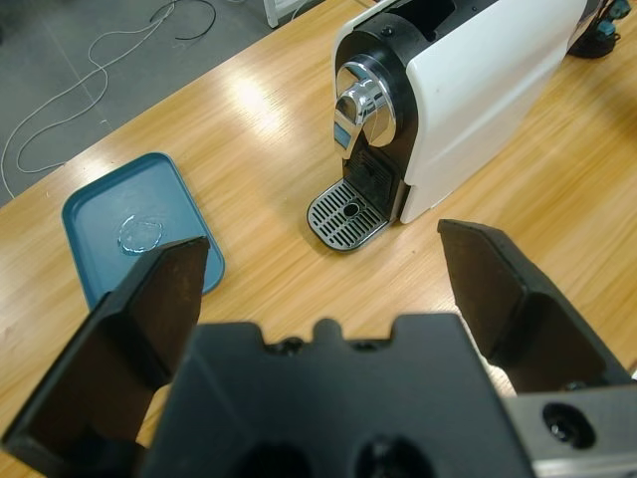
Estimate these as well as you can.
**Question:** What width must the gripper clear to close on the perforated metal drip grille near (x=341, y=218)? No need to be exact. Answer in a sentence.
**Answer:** The width of the perforated metal drip grille near (x=341, y=218) is 8 cm.

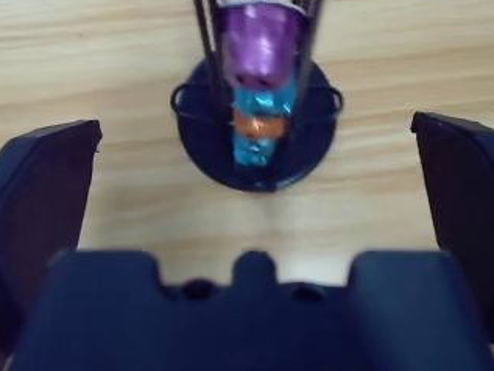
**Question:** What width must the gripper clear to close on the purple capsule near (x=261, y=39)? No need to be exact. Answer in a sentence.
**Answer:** The width of the purple capsule near (x=261, y=39) is 3 cm.

